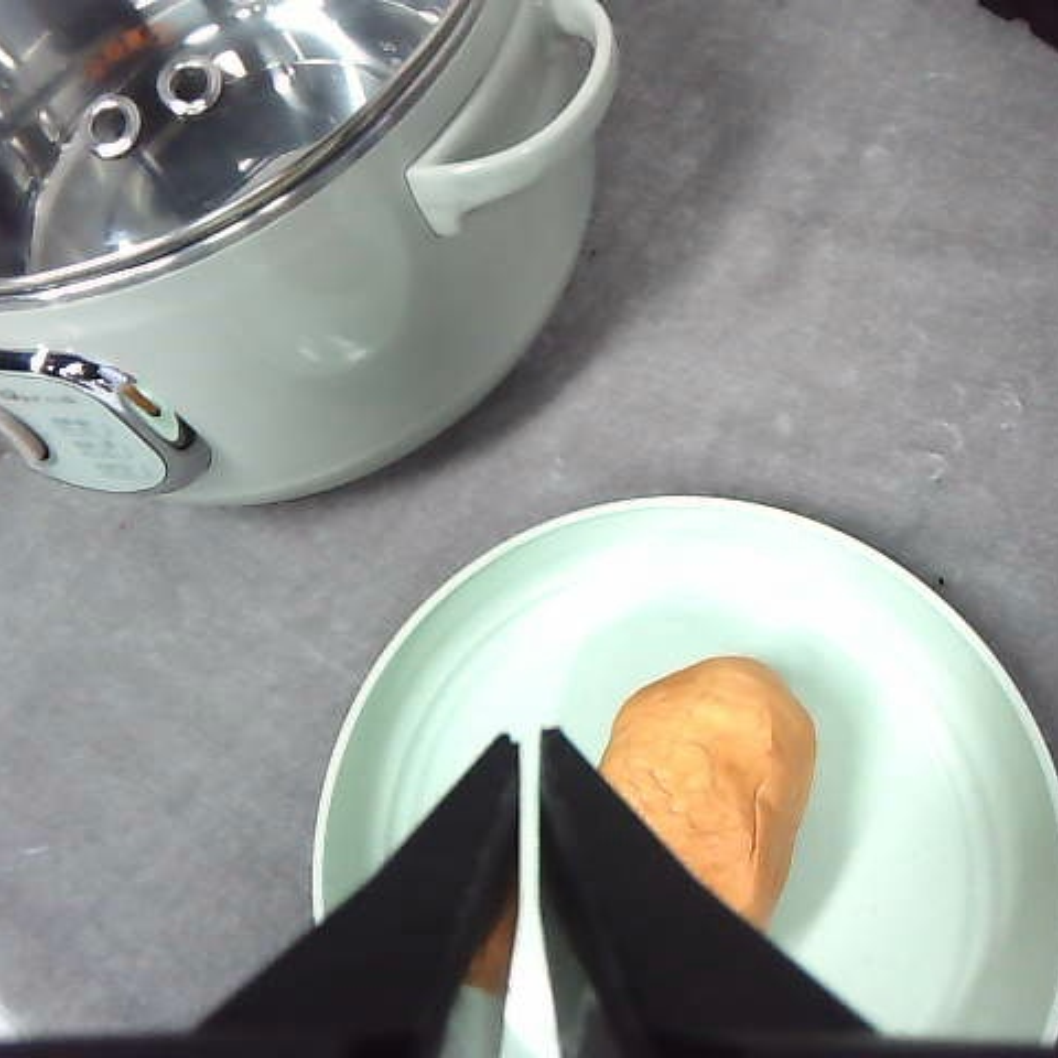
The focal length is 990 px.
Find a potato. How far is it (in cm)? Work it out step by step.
Location: (717, 772)
Edges: (646, 686), (794, 834)
Size in the image = √((794 − 646)² + (834 − 686)²) = 209 px
Real size ≈ 5.1 cm
Depth = focal length × real size ÷ size in the image = 990 × 5.1 ÷ 209 = 24.2 cm
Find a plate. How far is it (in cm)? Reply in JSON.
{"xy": [904, 640], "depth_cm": 28.5}
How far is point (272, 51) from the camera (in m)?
0.405
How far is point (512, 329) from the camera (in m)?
0.327
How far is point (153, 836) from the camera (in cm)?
32.9
